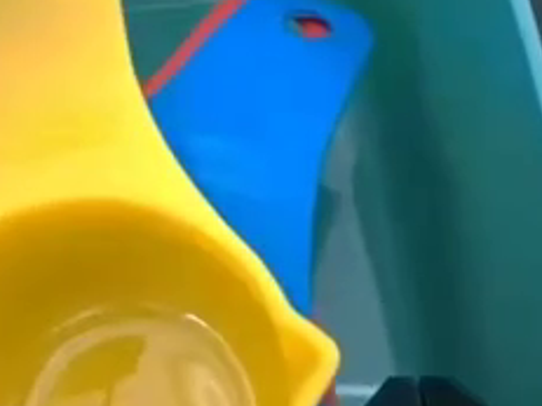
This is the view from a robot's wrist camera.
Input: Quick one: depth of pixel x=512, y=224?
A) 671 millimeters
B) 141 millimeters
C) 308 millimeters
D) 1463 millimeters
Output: B) 141 millimeters
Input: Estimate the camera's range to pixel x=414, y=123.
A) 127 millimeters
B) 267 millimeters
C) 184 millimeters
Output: C) 184 millimeters
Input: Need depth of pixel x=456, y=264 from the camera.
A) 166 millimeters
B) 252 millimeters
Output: A) 166 millimeters
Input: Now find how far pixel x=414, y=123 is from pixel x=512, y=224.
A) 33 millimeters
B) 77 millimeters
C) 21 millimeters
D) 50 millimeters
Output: D) 50 millimeters
